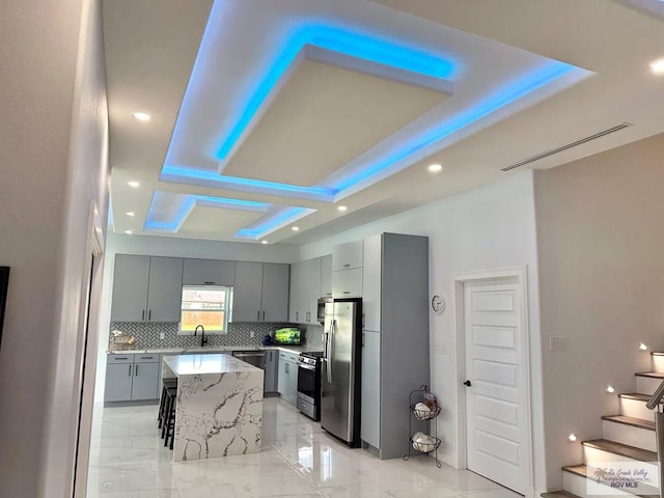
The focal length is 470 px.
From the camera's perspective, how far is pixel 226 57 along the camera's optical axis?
263 centimetres

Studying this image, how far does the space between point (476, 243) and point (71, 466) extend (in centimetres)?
380

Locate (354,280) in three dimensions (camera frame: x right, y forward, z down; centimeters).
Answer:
(27, 575, 39)

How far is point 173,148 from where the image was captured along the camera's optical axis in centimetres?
407

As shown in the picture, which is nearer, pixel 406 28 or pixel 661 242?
pixel 406 28

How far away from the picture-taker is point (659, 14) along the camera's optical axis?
1.97 metres

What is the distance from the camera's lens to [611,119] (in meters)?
3.01

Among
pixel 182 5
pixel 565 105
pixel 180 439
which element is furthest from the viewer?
pixel 180 439

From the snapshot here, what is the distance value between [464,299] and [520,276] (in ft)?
2.91

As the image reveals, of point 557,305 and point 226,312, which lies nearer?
point 557,305

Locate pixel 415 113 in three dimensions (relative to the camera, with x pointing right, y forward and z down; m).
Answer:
(0.54, 3.03, -0.88)

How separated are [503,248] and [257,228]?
460 cm

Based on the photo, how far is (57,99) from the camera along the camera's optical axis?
120 cm

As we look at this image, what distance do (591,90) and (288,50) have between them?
172cm

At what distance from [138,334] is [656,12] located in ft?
26.3

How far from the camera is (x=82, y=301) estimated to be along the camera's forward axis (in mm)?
2066

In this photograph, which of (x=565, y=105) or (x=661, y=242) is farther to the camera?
(x=661, y=242)

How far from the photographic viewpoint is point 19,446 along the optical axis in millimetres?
1090

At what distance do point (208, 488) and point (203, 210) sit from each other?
3.18 m

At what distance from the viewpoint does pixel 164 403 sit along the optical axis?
6.02m

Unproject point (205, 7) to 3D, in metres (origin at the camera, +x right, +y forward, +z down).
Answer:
(-0.52, 1.92, -0.99)

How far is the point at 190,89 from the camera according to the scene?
9.97 feet

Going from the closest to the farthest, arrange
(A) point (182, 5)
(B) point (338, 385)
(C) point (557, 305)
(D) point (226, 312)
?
(A) point (182, 5) < (C) point (557, 305) < (B) point (338, 385) < (D) point (226, 312)
